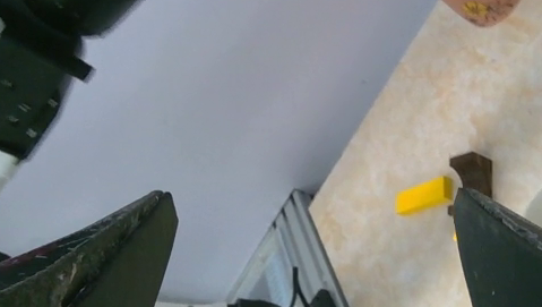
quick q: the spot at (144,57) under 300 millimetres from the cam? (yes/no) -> no
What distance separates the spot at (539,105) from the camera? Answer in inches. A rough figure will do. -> 17 inches
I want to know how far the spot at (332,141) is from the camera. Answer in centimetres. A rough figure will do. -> 78 centimetres
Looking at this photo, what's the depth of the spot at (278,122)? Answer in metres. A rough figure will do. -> 0.75 metres
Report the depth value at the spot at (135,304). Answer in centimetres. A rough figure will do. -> 12 centimetres
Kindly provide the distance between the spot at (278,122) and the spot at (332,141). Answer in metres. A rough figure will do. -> 0.10 metres
